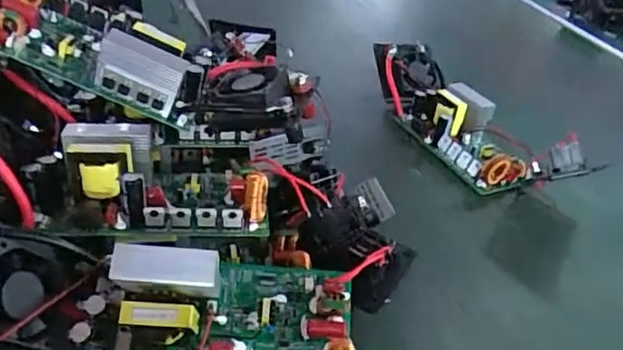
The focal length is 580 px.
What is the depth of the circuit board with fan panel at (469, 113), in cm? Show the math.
Edge pixels: (373, 43), (593, 173)
Actual size ≈ 32.6 cm
Size in the image = sqrt((593 - 373)^2 + (173 - 43)^2) = 256 px
Distance = focal length * actual size / size in the image = 580 * 32.6 / 256 = 73.9 cm
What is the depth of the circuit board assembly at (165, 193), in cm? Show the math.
Edge pixels: (51, 221), (269, 225)
Actual size ≈ 18.3 cm
Size in the image = sqrt((269 - 51)^2 + (225 - 221)^2) = 218 px
Distance = focal length * actual size / size in the image = 580 * 18.3 / 218 = 48.7 cm
